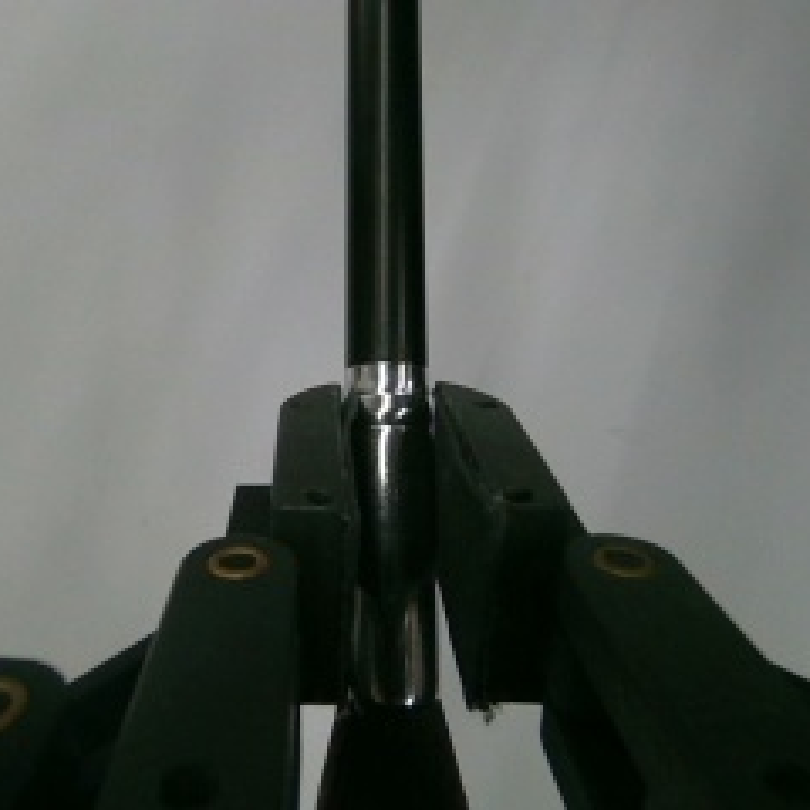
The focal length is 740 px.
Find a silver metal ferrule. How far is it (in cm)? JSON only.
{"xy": [386, 396], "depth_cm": 8.7}
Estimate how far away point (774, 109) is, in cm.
23.5
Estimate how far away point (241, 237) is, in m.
0.229
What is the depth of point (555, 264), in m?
0.221
